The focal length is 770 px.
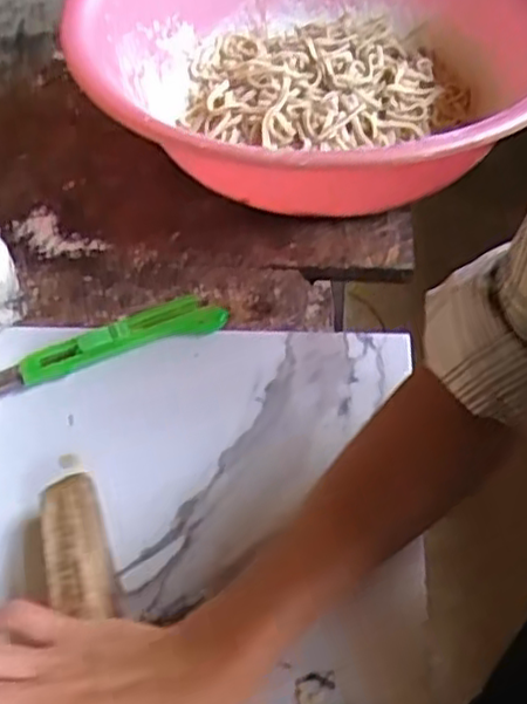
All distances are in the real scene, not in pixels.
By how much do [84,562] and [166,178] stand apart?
33.1 cm

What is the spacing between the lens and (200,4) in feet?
2.448

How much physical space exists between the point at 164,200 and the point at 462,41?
32.5cm

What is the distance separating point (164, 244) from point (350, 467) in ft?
0.938

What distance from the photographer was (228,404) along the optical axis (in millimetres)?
520

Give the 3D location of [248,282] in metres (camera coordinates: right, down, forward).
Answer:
(-0.011, -0.052, 0.587)

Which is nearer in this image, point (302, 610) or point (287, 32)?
point (302, 610)

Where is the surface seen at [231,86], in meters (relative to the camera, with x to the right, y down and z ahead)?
(-0.029, -0.240, 0.694)

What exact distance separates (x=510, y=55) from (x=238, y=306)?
36.2 centimetres

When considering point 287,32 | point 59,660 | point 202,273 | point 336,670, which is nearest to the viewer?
point 59,660

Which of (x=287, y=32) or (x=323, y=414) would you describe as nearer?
(x=323, y=414)

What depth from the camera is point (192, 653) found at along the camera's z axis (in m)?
0.368

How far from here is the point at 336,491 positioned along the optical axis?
393 mm

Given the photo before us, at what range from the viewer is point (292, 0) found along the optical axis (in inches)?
30.81

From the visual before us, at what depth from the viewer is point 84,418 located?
20.08 inches

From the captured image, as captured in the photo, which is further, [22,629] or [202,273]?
[202,273]

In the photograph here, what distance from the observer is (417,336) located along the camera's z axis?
21.07 inches

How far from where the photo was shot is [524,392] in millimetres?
366

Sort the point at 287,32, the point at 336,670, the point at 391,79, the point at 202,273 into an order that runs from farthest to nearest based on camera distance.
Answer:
the point at 287,32
the point at 391,79
the point at 202,273
the point at 336,670

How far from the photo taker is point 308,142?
0.643m

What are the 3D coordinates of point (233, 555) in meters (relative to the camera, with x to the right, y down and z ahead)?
(-0.017, 0.117, 0.451)

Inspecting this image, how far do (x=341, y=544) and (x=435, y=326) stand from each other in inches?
4.76

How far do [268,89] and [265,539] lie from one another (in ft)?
1.361
